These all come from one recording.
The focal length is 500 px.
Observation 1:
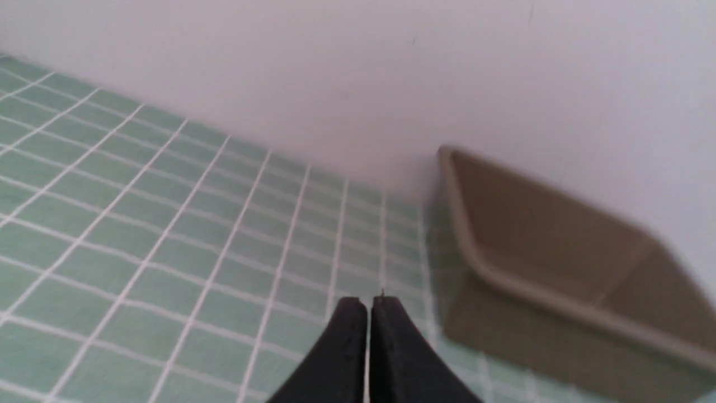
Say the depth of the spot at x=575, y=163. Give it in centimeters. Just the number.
57.3

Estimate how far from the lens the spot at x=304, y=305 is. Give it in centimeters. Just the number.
35.1

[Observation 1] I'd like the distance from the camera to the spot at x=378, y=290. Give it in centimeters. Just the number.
38.4

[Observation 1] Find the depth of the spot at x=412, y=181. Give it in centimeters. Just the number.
58.3

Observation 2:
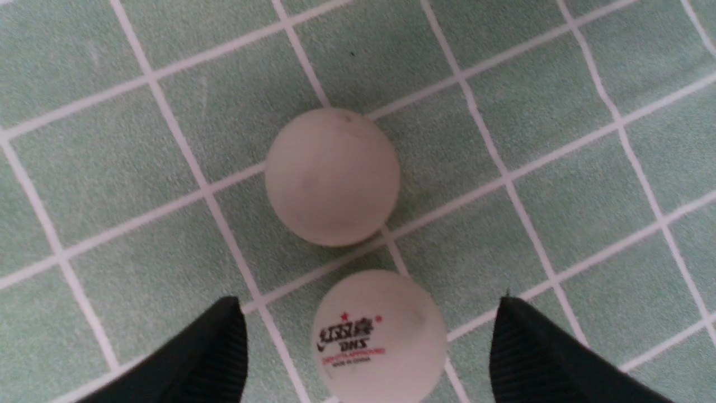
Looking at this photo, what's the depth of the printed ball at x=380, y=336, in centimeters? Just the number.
13.3

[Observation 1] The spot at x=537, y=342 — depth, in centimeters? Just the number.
35.9

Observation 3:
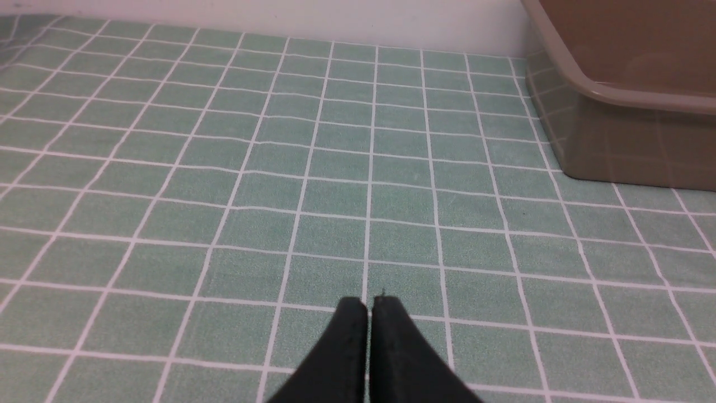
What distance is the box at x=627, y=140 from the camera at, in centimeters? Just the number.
36.9

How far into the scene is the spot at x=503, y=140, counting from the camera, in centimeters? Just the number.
44.2

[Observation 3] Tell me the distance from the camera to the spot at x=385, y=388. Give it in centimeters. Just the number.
8.7

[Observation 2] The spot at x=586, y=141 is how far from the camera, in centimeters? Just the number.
18.9

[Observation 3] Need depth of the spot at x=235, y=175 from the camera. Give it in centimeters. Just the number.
37.2

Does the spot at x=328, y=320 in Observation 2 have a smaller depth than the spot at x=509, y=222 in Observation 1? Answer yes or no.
Yes

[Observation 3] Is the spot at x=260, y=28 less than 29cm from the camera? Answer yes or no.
No

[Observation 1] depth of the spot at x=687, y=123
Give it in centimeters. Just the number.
54.4

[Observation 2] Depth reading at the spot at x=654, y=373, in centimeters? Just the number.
18.6

